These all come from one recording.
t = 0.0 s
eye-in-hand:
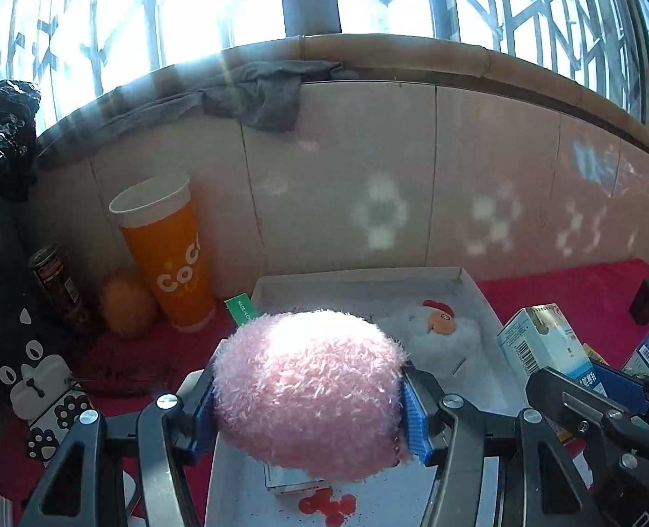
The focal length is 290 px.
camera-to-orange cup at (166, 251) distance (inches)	9
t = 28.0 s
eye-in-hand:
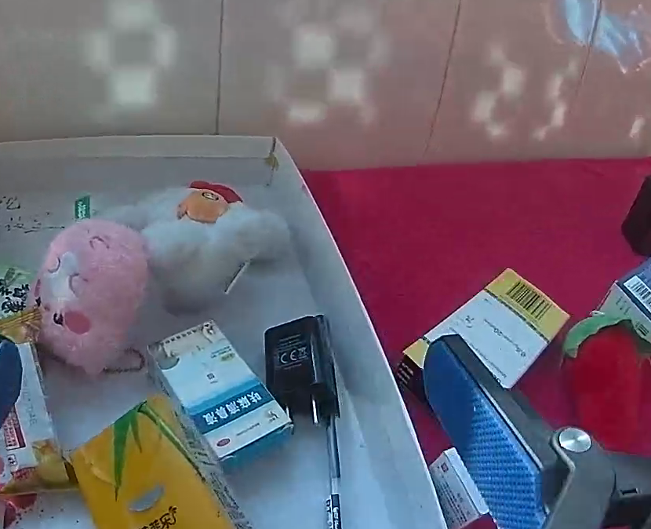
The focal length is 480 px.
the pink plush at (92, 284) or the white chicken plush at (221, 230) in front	pink plush
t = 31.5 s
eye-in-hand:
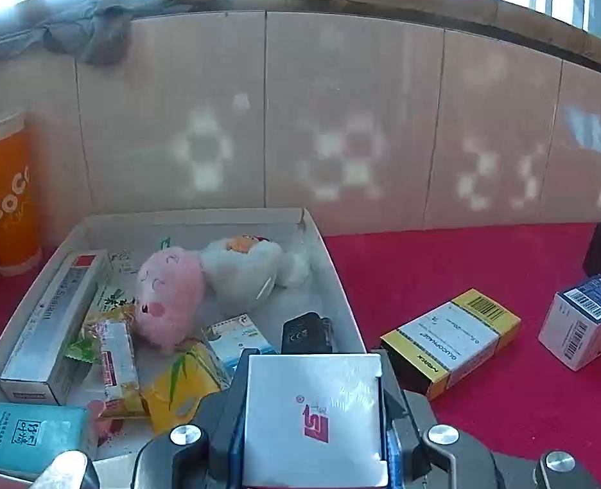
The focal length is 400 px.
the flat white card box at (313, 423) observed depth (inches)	3
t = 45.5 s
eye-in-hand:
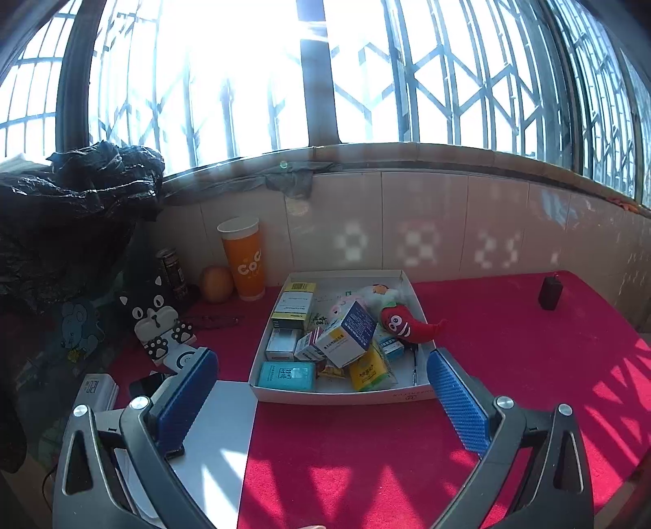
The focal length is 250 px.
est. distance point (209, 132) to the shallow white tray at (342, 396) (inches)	29
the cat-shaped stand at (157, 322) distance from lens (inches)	16
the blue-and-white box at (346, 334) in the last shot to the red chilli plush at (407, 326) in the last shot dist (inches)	4
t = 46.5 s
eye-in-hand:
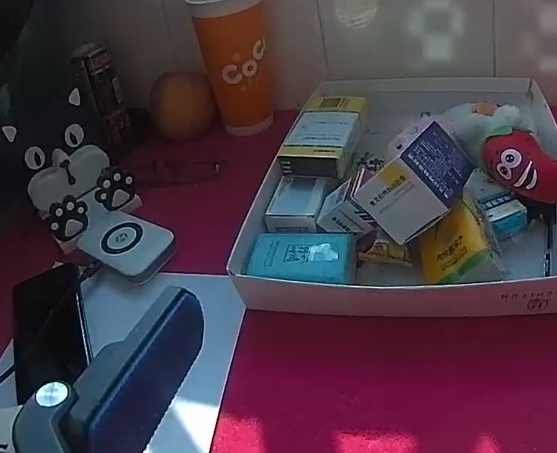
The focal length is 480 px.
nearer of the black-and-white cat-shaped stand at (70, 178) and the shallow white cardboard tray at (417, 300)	shallow white cardboard tray
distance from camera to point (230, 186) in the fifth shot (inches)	19
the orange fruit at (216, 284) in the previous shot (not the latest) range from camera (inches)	20
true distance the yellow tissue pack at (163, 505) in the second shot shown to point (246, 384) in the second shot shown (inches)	3
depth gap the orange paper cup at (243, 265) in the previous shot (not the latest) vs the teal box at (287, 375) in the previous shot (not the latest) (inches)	7
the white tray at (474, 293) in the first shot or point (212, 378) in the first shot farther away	white tray at (474, 293) in the first shot
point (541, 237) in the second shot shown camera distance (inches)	15
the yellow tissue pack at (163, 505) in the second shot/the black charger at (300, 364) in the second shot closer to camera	yellow tissue pack
